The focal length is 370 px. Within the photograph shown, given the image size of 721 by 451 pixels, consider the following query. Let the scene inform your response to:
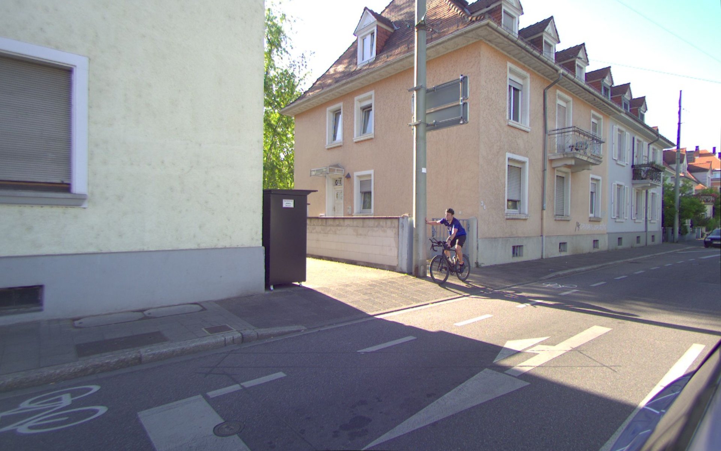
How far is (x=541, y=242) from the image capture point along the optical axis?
14909 mm

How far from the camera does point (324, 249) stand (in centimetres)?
1281

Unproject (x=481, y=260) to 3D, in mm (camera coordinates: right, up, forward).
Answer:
(4090, -1225, 12118)

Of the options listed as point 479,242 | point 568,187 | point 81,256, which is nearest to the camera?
point 81,256

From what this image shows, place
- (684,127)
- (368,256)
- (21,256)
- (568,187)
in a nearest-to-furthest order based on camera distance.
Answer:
1. (21,256)
2. (368,256)
3. (568,187)
4. (684,127)

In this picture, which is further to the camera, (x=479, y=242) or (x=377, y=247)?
(x=479, y=242)

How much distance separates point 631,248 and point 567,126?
348 inches

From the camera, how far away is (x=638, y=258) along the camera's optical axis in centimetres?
1613

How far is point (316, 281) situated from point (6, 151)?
5.53 meters

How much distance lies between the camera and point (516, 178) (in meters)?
14.0

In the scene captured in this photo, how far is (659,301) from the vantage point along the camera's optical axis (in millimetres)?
7288

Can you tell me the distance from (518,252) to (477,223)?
3.17 m

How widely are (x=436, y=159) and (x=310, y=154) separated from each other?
839cm

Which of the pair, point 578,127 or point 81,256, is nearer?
point 81,256

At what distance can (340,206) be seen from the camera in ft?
60.2

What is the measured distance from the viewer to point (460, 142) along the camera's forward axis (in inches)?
499

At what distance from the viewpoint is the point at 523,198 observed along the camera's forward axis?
14376 millimetres

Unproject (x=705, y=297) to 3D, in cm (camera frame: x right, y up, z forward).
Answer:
(724, -152, 771)

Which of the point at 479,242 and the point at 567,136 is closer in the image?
the point at 479,242

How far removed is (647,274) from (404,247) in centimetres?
783

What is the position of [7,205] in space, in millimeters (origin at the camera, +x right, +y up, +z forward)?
(-4578, 206, 4904)

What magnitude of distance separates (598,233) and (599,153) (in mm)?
4625

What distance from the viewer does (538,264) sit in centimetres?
1270
